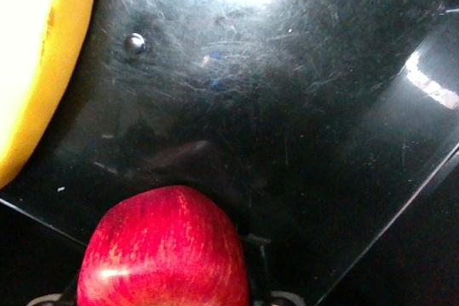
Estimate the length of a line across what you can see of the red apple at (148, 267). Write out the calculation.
Physical size ~ 6.1 cm
Endpoints: (81, 267), (245, 267)
Apparent size = 245 - 81 = 164 px
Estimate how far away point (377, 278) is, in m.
0.169
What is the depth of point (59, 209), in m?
0.176
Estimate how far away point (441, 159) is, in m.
0.149
